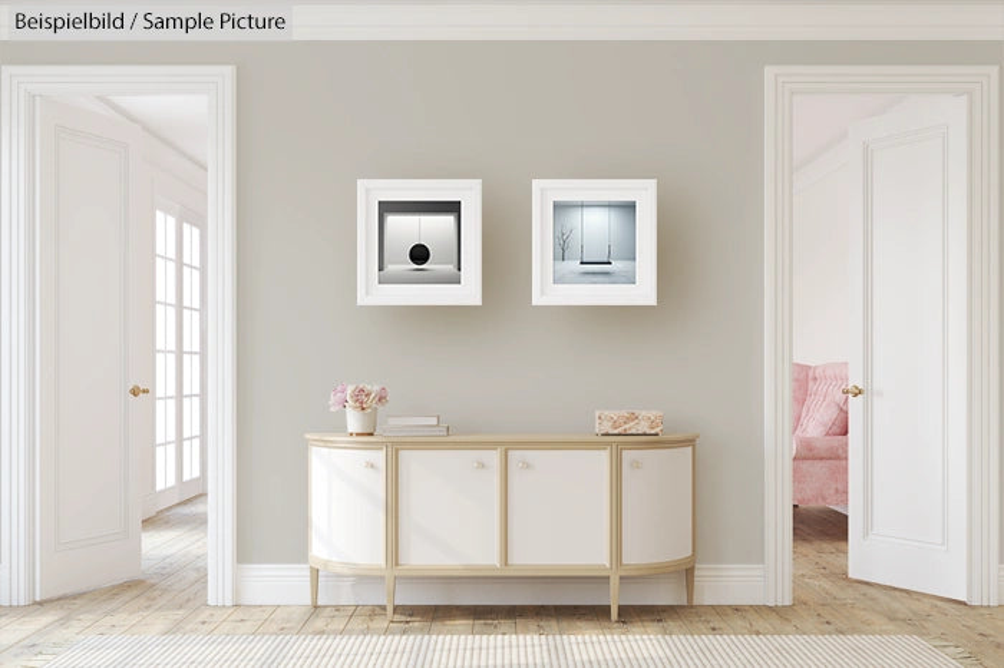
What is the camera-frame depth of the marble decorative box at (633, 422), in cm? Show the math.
Opposite edges: (594, 422), (663, 422)
Physical span across the view ≈ 28.4 cm
Apparent span = 663 − 594 = 69 px
Focal length ≈ 1000 px
Depth = focal length × physical span ÷ apparent span = 1000 × 28.4 ÷ 69 = 411.6 cm
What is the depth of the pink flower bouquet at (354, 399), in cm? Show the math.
Opposite edges: (329, 397), (388, 397)
Physical span across the view ≈ 24.2 cm
Apparent span = 388 − 329 = 59 px
Depth = focal length × physical span ÷ apparent span = 1000 × 24.2 ÷ 59 = 410.2 cm
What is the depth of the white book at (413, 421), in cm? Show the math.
Opposite edges: (386, 421), (439, 421)
Physical span across the view ≈ 21.9 cm
Apparent span = 439 − 386 = 53 px
Depth = focal length × physical span ÷ apparent span = 1000 × 21.9 ÷ 53 = 413.2 cm
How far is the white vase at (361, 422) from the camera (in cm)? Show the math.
Opposite edges: (346, 421), (377, 421)
Physical span across the view ≈ 12.9 cm
Apparent span = 377 − 346 = 31 px
Depth = focal length × physical span ÷ apparent span = 1000 × 12.9 ÷ 31 = 416.1 cm
